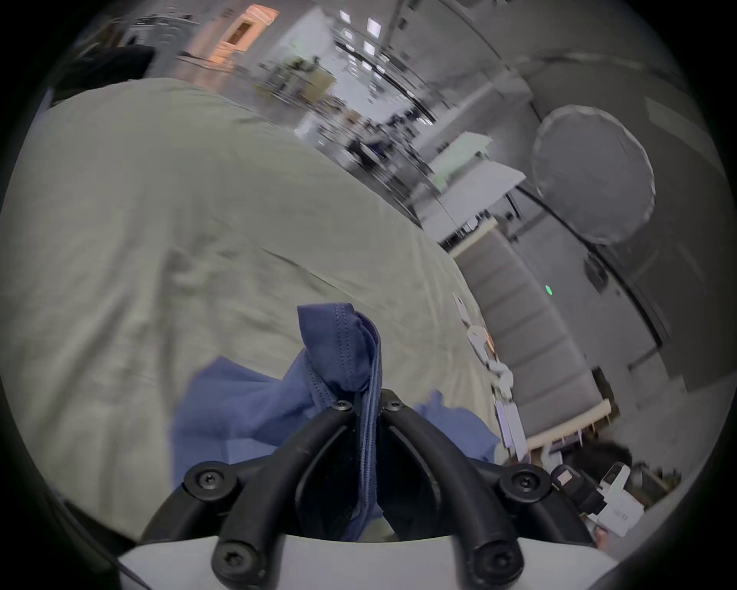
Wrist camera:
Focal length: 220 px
Let me know the depth of pixel [386, 309]. (Unit: mm) Number only.
444
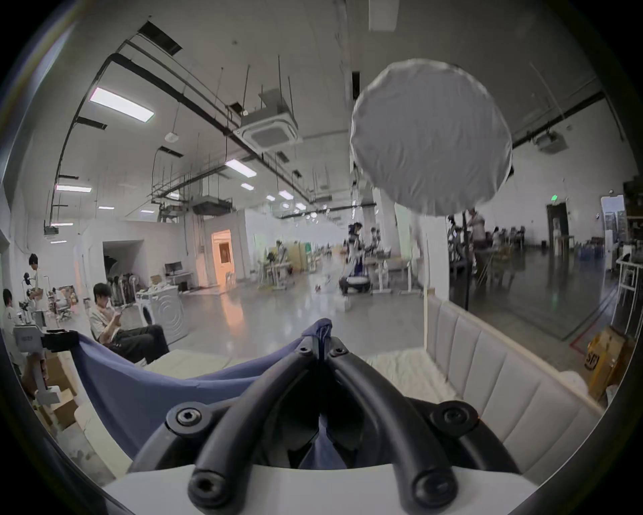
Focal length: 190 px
Let me know the depth of pixel [446, 232]. (Unit: mm) Number only.
2164
